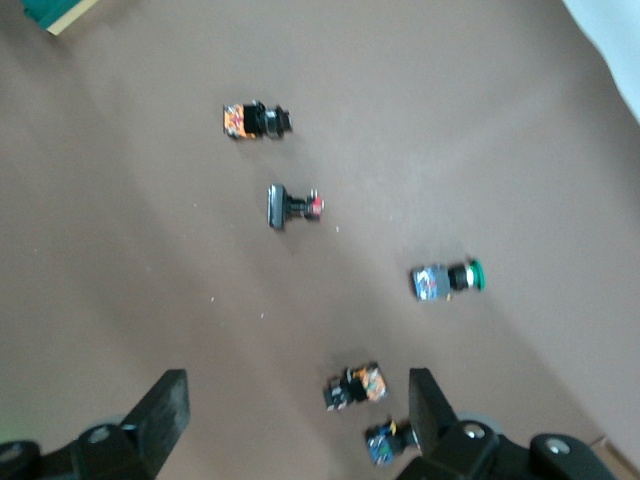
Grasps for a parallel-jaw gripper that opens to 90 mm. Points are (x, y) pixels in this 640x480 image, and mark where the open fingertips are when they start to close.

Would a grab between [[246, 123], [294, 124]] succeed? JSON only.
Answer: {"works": false, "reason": "finger_hits_object"}

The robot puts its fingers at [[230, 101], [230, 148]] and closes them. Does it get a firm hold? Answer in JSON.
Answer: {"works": true}

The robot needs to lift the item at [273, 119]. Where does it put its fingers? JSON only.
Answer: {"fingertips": [[259, 98], [260, 146]]}

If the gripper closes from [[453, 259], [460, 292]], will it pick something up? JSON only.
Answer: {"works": true}

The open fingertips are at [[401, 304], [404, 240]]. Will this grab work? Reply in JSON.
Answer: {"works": false, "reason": "slips"}

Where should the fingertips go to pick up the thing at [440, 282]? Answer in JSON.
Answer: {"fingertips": [[442, 254], [449, 306]]}

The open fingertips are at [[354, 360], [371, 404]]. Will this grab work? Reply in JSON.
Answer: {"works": true}

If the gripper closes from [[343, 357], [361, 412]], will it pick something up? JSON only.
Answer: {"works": true}

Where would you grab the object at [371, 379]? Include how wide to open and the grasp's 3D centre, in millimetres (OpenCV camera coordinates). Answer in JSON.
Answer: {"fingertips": [[350, 360], [359, 407]], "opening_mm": 61, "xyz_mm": [40, 177, 480]}

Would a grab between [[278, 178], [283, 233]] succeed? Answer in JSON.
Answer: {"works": true}

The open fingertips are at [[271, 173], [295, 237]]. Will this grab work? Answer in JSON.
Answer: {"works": true}

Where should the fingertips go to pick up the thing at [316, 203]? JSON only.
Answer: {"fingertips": [[272, 240], [313, 180]]}

